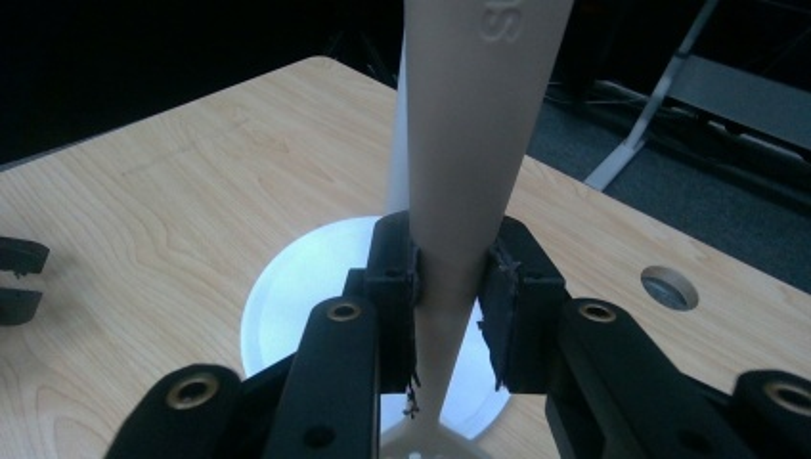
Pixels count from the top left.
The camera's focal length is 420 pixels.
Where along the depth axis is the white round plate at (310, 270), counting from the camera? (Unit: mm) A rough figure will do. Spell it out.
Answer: three hundred forty millimetres
